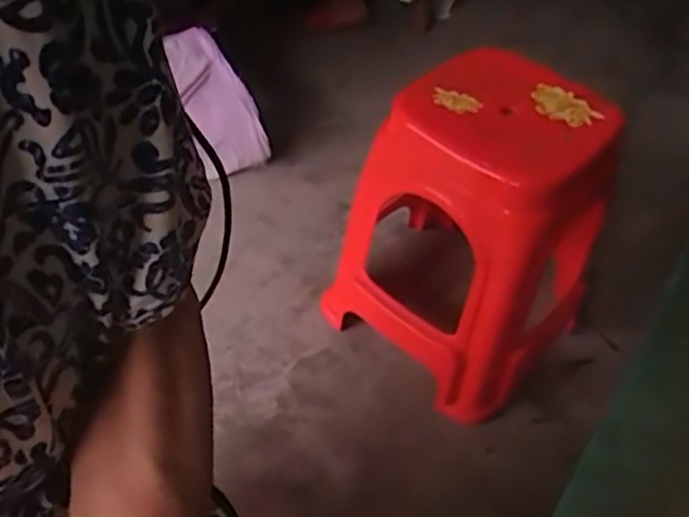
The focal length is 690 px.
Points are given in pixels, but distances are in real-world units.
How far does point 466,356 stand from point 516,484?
0.21 metres

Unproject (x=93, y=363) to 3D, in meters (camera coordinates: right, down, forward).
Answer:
(-0.121, 0.051, 0.335)

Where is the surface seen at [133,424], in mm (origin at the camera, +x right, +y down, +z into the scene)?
(-99, 77, 324)

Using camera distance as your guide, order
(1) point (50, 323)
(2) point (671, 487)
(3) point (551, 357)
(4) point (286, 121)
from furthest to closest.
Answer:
(4) point (286, 121)
(3) point (551, 357)
(2) point (671, 487)
(1) point (50, 323)

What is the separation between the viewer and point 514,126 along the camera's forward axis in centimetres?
100.4

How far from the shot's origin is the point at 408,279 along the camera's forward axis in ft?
4.83

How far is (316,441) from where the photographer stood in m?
1.12

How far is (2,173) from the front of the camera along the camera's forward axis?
0.794 ft

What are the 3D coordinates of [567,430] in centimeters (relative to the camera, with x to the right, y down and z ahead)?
(36.6, 28.2, 113.8)

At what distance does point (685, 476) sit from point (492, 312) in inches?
20.60

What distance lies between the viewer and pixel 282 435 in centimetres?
113.6

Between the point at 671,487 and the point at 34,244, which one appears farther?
the point at 671,487

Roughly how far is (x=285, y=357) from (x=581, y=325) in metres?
0.58

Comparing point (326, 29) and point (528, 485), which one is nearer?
point (528, 485)

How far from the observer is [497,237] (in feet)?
3.08

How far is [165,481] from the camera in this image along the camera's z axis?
0.31 m

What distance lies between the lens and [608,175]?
109.3cm

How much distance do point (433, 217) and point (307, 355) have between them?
43.2 cm

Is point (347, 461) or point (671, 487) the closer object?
point (671, 487)

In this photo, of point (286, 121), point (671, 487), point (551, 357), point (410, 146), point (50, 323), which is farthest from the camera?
point (286, 121)

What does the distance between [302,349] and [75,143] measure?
1035 millimetres

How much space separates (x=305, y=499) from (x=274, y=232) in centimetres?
59.7

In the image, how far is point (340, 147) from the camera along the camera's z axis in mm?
1686
